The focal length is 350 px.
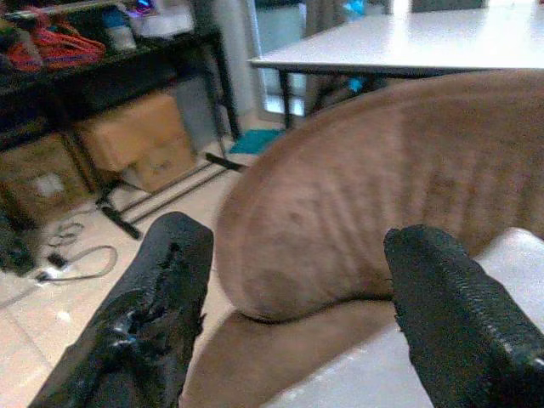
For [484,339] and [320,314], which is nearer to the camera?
[484,339]

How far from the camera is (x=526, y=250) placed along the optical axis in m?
0.346

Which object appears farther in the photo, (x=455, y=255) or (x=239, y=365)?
(x=239, y=365)

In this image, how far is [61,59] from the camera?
1.204m

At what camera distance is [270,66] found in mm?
811

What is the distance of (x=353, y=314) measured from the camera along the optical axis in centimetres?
59.0

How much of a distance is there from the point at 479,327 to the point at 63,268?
1.525 metres

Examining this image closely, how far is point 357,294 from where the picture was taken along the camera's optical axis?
586 mm

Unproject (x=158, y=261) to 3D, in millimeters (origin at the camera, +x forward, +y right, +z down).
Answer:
(72, -24, 12)

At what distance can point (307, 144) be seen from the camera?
1.734 feet

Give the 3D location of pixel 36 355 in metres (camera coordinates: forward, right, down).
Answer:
(1.060, -0.729, 0.474)

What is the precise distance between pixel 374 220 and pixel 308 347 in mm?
225

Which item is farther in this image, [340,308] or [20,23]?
[20,23]

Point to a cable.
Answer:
[87, 252]

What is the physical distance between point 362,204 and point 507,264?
215 millimetres

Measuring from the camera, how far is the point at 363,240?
53.7cm

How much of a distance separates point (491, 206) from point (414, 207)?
0.318ft

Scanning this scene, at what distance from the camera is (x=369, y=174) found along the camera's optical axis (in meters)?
0.517
